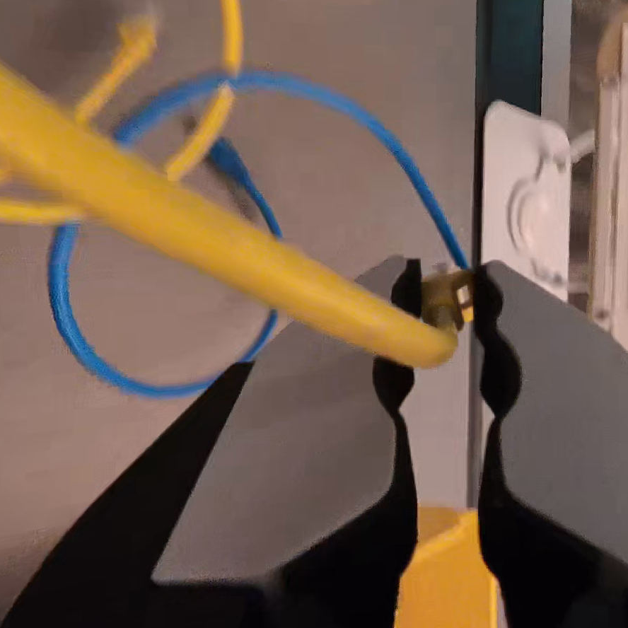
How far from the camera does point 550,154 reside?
23.46 inches

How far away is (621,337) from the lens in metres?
0.419

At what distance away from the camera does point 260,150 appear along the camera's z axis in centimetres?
40.2

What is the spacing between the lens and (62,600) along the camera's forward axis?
0.071 metres

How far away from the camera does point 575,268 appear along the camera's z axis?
29.68 inches

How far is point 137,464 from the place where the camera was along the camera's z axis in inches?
3.41

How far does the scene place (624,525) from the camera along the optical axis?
62 millimetres

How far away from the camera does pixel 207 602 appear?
2.66 inches
